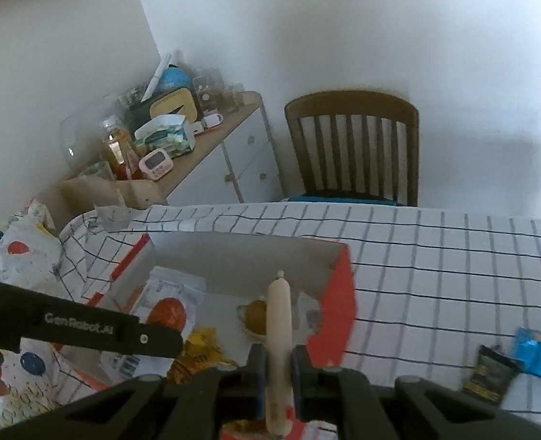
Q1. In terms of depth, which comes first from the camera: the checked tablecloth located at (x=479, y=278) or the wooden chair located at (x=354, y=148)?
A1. The checked tablecloth.

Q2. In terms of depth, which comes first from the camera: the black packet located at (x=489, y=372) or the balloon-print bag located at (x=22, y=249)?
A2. The black packet.

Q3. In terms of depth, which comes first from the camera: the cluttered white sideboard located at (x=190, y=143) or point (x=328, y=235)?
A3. Point (x=328, y=235).

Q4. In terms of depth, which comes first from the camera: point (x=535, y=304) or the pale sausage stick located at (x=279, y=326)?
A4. The pale sausage stick located at (x=279, y=326).

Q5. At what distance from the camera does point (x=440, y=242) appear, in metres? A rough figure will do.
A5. About 0.46 m.

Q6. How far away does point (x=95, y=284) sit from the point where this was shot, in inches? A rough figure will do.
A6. About 23 in.

